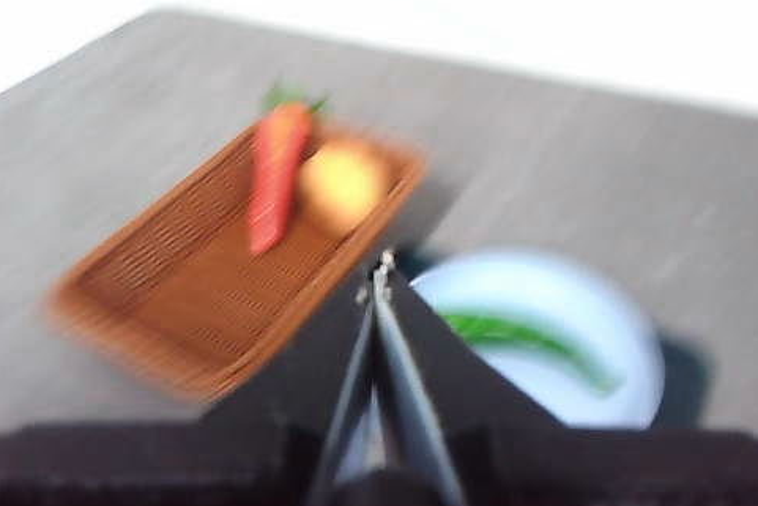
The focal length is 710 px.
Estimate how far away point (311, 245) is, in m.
0.622
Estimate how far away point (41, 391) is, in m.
0.542
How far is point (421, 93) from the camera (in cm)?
82.2
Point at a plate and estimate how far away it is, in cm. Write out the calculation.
Location: (536, 289)
Edge pixels: (466, 256), (656, 408)
Span in pixels = √((656 − 466)² + (408 − 256)²) = 243 px
Real span ≈ 17.3 cm
Depth = focal length × real span / span in pixels = 710 × 17.3 / 243 = 50.5 cm
